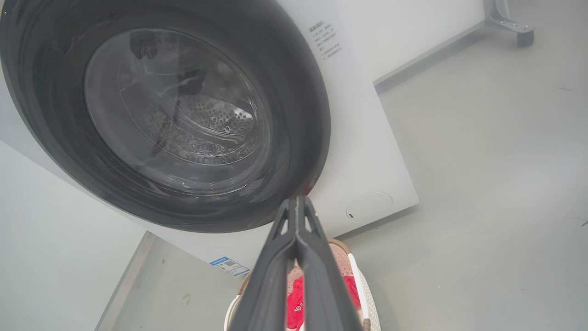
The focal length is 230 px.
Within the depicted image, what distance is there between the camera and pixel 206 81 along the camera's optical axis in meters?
0.383

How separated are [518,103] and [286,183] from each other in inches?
24.35

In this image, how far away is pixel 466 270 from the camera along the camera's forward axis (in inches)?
16.13

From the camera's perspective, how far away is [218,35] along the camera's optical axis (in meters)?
0.277

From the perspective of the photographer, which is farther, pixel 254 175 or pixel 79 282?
pixel 79 282

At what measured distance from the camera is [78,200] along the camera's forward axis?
105.9 centimetres

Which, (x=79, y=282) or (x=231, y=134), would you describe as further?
(x=79, y=282)

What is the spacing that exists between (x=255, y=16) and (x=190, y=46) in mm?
126

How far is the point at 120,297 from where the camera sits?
1.106 metres

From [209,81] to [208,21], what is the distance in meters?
0.126

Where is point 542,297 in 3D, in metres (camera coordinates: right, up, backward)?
(0.377, -0.171, -0.318)

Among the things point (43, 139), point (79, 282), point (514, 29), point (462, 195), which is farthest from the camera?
point (79, 282)

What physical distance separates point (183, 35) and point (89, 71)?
5.87 inches

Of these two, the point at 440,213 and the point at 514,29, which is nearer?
the point at 440,213

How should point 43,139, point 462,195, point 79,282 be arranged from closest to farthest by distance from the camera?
1. point 43,139
2. point 462,195
3. point 79,282

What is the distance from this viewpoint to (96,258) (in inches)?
42.29

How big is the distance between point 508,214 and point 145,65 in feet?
2.219

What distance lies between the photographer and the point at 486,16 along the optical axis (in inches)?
31.23

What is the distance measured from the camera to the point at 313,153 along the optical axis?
38.2 centimetres

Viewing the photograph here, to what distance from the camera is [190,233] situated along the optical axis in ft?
1.858

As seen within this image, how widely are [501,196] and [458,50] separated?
2.266 ft

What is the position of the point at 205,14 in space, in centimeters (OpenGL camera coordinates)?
(-10.3, 19.9, -26.0)

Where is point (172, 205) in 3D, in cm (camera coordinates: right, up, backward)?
(-24.8, -4.4, -46.4)
